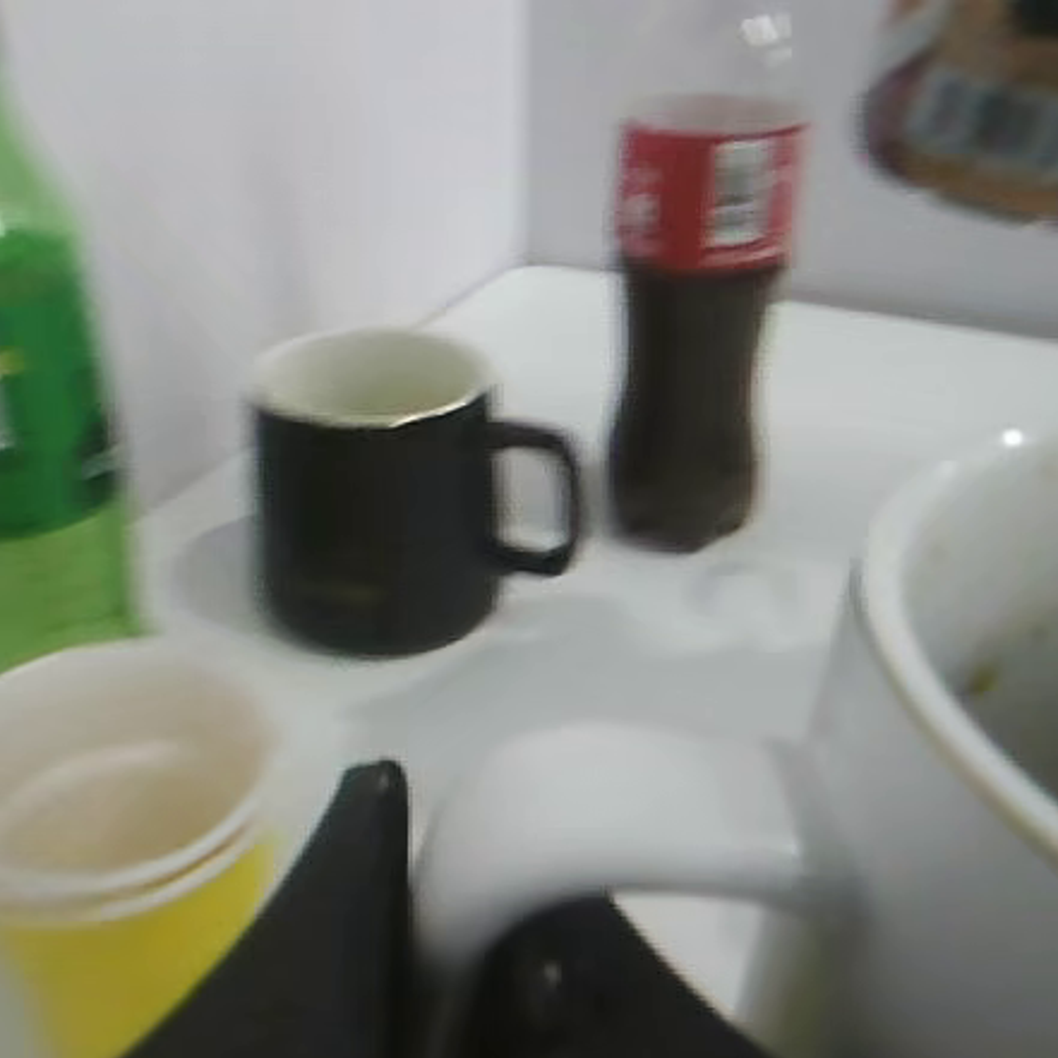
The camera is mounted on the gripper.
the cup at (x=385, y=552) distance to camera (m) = 0.371
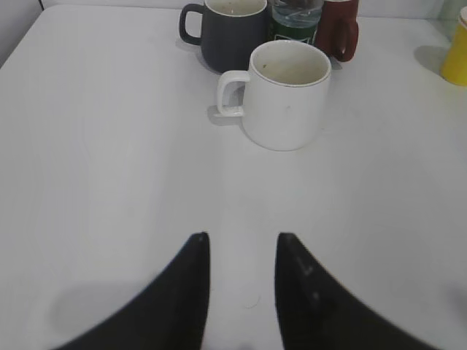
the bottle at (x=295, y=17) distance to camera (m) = 0.418
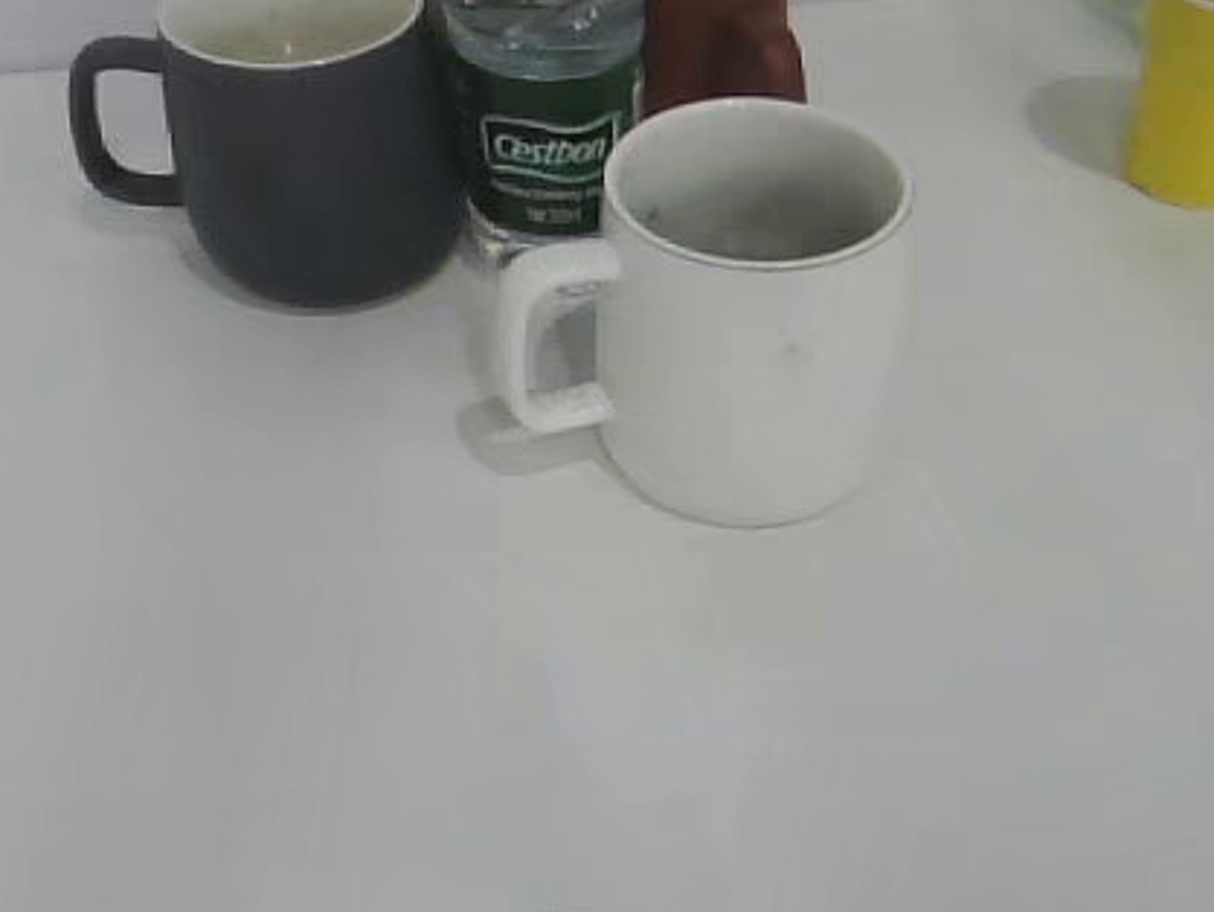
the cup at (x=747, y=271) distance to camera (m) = 0.351
